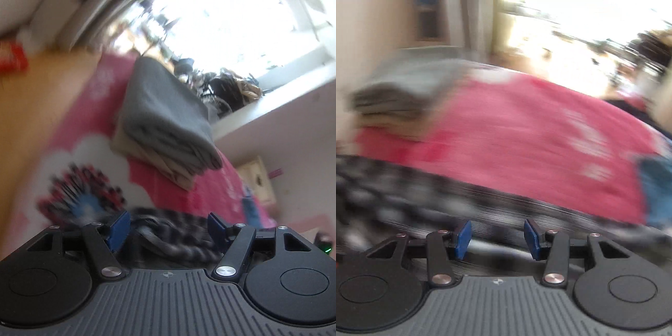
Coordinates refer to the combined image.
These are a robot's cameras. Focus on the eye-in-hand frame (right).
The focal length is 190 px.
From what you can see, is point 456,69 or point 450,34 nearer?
point 456,69

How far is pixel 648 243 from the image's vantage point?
0.226 m

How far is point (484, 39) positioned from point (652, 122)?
4.829 ft

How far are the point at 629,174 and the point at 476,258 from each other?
0.318 m

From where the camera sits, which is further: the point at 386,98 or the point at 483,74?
the point at 483,74

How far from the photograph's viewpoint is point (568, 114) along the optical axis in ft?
1.312

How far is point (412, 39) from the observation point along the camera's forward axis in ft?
3.354

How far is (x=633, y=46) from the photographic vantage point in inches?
45.81

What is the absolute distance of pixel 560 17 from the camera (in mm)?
1289

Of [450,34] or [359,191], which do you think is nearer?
[359,191]

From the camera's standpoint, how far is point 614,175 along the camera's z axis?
320mm

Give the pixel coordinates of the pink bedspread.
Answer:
[526, 145]

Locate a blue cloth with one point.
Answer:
[668,191]

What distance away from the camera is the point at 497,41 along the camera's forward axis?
4.800ft

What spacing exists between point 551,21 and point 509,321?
6.177ft

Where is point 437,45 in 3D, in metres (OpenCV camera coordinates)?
(-0.441, -0.843, 1.061)

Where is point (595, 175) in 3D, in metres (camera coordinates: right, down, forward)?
(0.164, 0.011, 0.319)

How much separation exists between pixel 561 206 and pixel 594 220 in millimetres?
58

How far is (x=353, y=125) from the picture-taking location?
360mm
